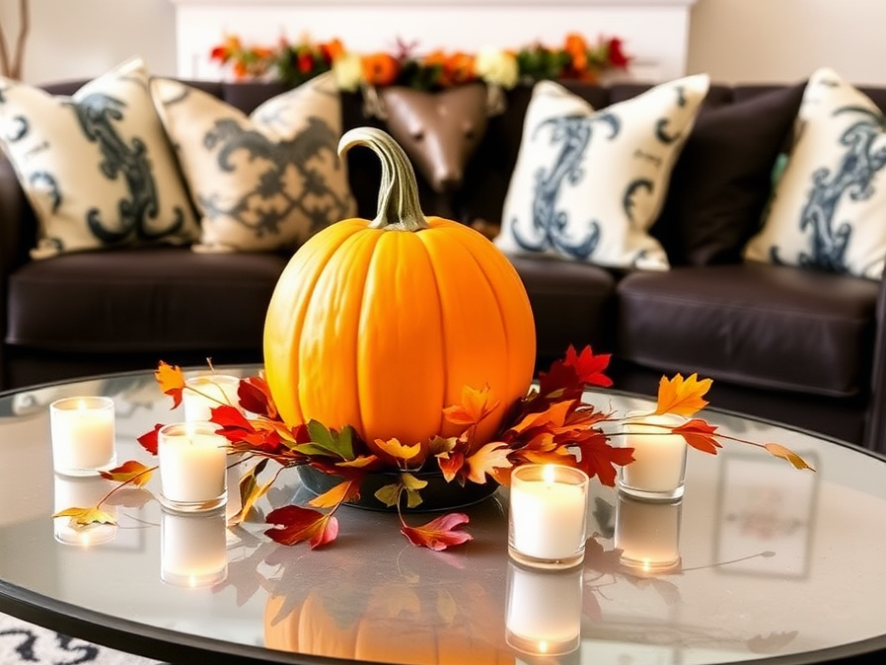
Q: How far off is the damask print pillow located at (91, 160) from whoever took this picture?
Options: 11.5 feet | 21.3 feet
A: 11.5 feet
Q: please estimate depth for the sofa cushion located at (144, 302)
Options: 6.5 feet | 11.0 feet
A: 11.0 feet
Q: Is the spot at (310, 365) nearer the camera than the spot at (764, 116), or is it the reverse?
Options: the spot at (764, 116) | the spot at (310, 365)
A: the spot at (310, 365)
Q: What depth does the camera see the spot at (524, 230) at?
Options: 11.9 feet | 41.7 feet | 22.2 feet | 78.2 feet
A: 11.9 feet
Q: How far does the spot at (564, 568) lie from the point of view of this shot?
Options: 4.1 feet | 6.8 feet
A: 6.8 feet
